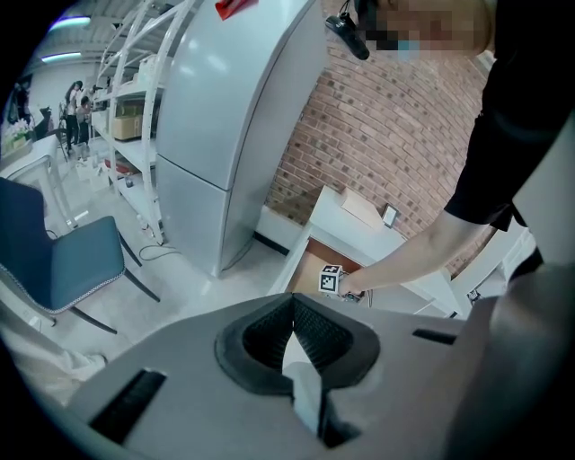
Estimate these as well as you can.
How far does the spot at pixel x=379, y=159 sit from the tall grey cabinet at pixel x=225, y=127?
0.890 meters
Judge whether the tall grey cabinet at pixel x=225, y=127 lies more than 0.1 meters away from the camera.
Yes
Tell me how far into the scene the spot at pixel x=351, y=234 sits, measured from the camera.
0.497 meters
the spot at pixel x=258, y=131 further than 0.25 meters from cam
Yes
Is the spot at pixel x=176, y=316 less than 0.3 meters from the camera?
No
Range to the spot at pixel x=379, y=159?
0.735 meters
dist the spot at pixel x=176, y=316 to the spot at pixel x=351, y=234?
1.005 meters
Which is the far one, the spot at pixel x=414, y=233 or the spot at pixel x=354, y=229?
The spot at pixel x=414, y=233
